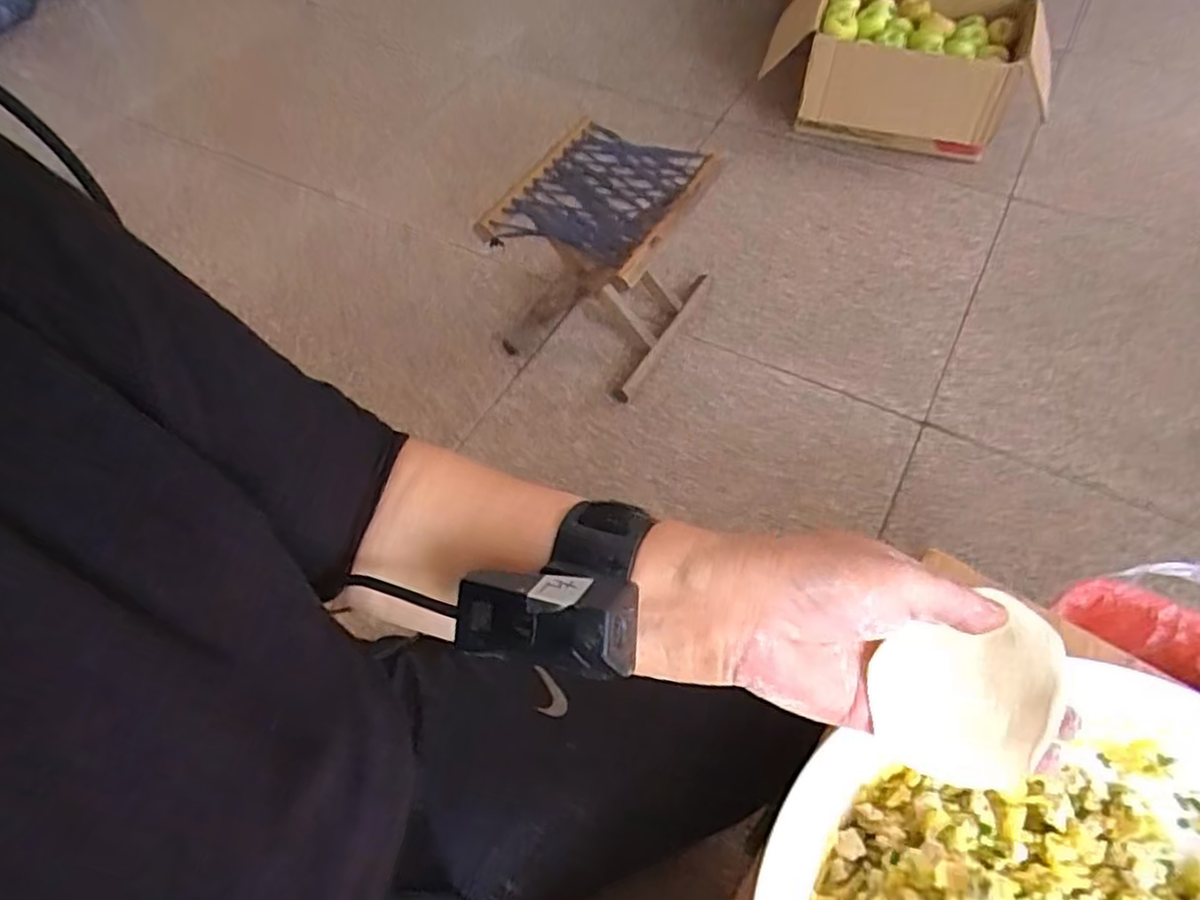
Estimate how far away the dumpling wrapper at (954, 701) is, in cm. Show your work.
Endpoints: (978, 588), (978, 788)
Physical span: about 8.4 cm
Apparent span = 788 - 588 = 200 px
Focal length: about 710 px
Distance from the camera = focal length * physical span / apparent span = 710 * 8.4 / 200 = 29.8 cm
